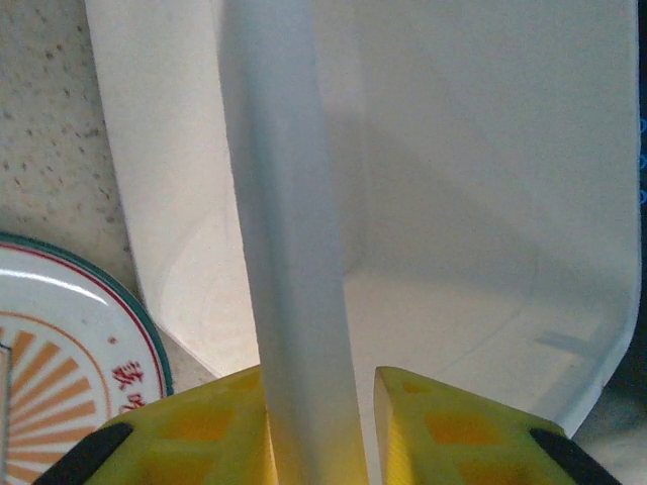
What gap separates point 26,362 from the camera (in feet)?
0.59

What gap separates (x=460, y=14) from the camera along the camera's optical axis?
0.811ft

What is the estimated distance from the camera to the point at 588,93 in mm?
205

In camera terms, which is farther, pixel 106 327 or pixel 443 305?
pixel 443 305

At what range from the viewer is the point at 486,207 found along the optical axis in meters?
0.25

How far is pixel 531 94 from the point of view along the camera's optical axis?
22.3 centimetres

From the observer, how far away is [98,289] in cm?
19.7

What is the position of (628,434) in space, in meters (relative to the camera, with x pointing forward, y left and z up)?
(0.444, -0.347, -0.220)

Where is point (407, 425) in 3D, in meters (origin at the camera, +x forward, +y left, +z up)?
(0.064, -0.014, -0.030)

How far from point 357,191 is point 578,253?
15.3 centimetres

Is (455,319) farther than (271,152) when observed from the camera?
Yes

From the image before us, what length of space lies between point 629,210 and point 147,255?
10.11 inches

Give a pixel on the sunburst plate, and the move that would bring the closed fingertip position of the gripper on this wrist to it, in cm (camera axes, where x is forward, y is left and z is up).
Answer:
(61, 344), offset (9.6, 12.9, -1.5)

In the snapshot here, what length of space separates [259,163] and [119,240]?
0.18 metres

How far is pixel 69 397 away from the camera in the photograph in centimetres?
19.2

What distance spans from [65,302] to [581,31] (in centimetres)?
29.6

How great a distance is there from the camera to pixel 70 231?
191 mm

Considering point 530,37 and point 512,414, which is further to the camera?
point 530,37
